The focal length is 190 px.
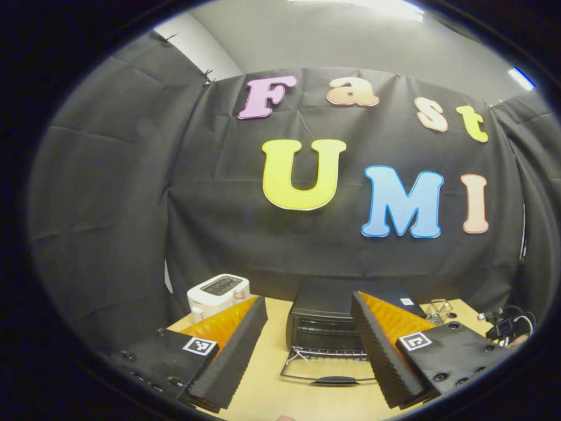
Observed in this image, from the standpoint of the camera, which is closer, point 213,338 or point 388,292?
point 213,338

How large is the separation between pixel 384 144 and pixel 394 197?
26.8 cm

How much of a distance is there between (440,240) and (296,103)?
97.5cm

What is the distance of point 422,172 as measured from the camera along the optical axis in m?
0.593

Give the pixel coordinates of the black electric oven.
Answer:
[325,324]

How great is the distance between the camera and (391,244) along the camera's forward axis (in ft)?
2.022

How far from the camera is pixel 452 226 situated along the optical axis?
52.7 centimetres

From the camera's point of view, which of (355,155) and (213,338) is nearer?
(213,338)

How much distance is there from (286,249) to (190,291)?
413 mm

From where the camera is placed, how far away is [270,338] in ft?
1.569

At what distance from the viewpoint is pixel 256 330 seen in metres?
0.110

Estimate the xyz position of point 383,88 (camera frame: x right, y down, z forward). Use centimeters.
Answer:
(48.6, -71.0, 64.0)

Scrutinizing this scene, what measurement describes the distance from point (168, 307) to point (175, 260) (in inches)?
13.92

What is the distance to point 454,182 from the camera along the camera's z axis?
0.532 m

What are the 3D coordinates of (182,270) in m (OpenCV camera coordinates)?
(-0.560, 0.369, 0.892)

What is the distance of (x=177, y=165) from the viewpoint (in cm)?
89.4

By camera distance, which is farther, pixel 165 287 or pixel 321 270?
pixel 165 287

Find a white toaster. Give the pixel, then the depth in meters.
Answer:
[217,290], 0.527 meters

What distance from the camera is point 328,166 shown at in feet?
2.289
